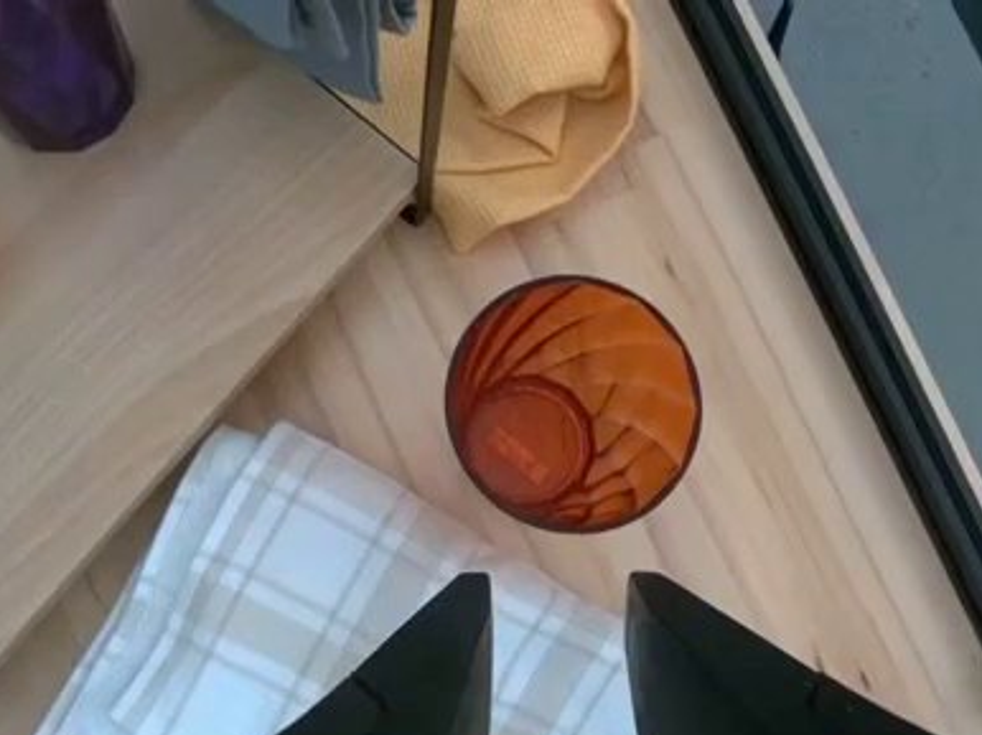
Input: Moving the purple tumbler at pixel (31, 54) away from the photo's centre by pulling: which side is the puller on, right or left?
Output: Left
Input: If this image were mirrored top-to-bottom, would the purple tumbler at pixel (31, 54) then be to the left or right of the ribbed orange cup at pixel (576, 398)?
Output: Left
